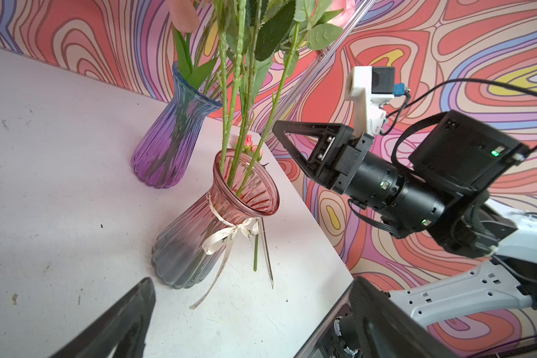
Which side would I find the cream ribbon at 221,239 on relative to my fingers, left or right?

left

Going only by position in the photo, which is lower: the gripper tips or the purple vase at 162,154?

the gripper tips

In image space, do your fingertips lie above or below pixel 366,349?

above

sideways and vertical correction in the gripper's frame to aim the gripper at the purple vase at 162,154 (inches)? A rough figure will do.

left by 7 in, down by 2 in

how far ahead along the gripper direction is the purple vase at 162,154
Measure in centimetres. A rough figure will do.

29 cm

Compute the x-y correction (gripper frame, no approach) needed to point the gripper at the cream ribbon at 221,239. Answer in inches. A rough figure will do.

left by 1 in, down by 4 in

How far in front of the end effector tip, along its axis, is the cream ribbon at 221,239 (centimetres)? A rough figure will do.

13 cm

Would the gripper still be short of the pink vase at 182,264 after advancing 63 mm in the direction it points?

yes

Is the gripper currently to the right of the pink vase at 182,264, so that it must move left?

yes

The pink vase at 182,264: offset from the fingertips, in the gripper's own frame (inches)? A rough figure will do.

left by 4 in, down by 6 in, forward by 6 in

